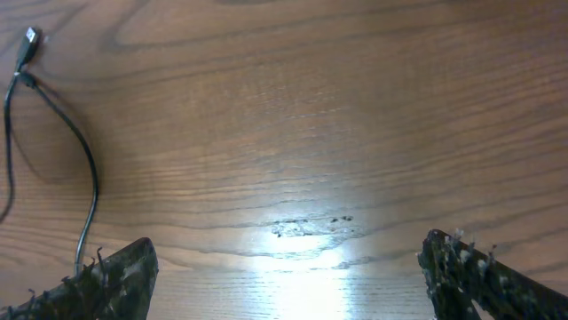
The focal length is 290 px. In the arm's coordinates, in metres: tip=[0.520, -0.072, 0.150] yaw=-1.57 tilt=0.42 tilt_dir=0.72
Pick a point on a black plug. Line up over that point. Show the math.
Black plug: at (30, 41)
Where the gripper would land: (333, 179)
Error right in the image ≈ -0.332 m
Error up in the image ≈ 0.134 m
Image right, in the arm's axes = (cos(yaw), sin(yaw)) = (cos(-1.57), sin(-1.57)) = (0.001, -1.000)
Image up, in the arm's axes = (-sin(yaw), cos(yaw)) = (1.000, 0.001)
Move = error right × image right + error up × image up = -0.332 × (0.001, -1.000) + 0.134 × (1.000, 0.001) = (0.134, 0.332) m
Goal = tip + move = (0.520, -0.072) + (0.134, 0.332) = (0.654, 0.260) m
Distance to move = √(0.134² + 0.332²) = 0.358 m
Lined up before moving (within 0.02 m)? 0.358 ≥ 0.02, so no
